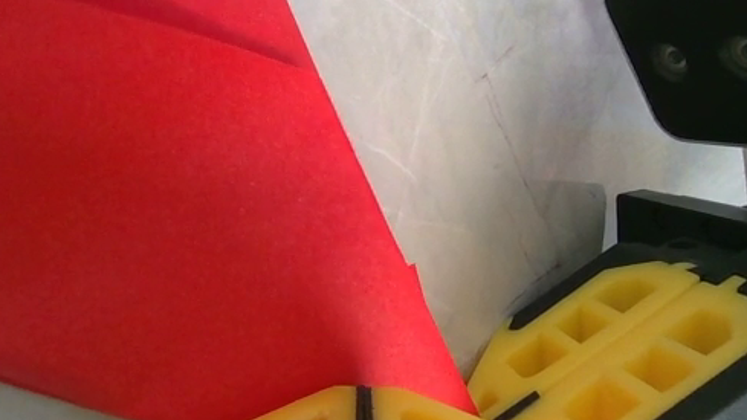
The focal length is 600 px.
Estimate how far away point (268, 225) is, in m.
0.080
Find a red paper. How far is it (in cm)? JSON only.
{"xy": [132, 226], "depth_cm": 6.9}
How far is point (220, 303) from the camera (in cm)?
7.7
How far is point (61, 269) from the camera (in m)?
0.065
